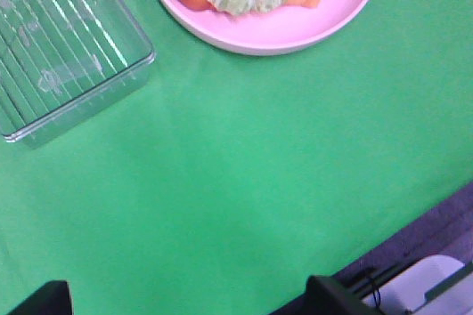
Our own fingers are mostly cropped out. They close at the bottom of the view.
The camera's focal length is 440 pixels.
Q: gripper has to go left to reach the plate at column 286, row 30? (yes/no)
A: no
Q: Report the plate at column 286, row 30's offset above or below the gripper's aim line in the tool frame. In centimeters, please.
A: 6.9 up
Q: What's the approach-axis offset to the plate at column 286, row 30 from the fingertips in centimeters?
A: 31.5
